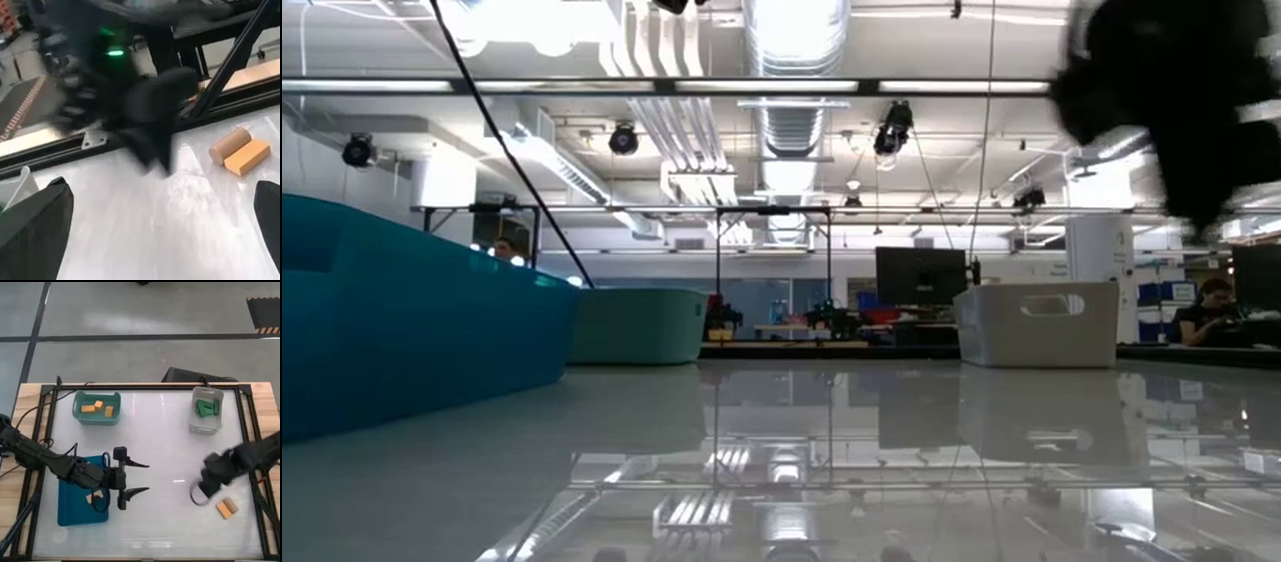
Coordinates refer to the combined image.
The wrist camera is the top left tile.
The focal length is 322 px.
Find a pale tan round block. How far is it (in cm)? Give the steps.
Pixel: (230, 141)
Opposite edges: (213, 159), (245, 130)
Span in pixels = sqrt((245 - 213)^2 + (159 - 130)^2) = 43 px
Physical span: about 6.5 cm
Distance = focal length * physical span / span in pixels = 322 * 6.5 / 43 = 48.7 cm
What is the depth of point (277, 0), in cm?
46.6
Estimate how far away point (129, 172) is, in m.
0.525
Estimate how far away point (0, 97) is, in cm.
400.1
